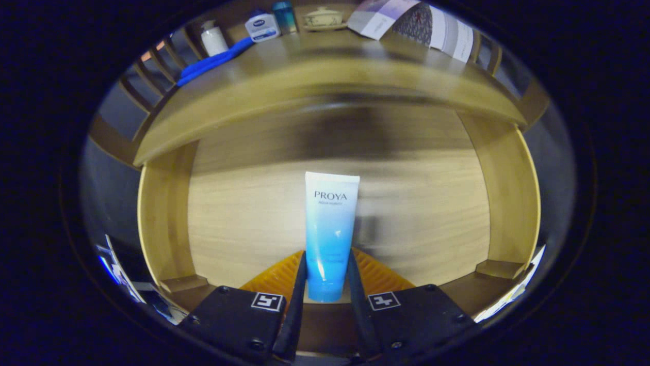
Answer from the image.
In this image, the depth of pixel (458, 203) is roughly 169 mm.
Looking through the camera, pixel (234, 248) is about 179 mm away.
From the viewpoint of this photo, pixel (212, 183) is 216 mm away.
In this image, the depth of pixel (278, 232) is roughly 184 mm.
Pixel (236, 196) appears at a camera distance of 206 mm.
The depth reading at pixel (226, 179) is 216 mm.
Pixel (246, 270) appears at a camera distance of 167 mm.
